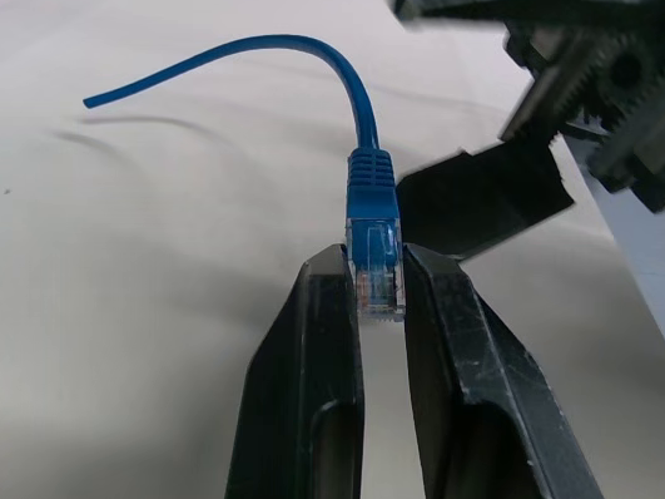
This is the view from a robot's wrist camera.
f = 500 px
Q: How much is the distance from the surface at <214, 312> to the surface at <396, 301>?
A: 87 millimetres
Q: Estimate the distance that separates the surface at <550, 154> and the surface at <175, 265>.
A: 127 millimetres
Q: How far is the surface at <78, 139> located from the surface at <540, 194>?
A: 193 millimetres
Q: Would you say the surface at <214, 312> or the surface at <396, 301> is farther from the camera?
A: the surface at <214, 312>
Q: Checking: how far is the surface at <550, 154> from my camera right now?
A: 142 millimetres
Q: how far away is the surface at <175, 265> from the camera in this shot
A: 174 millimetres
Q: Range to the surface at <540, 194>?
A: 137 millimetres
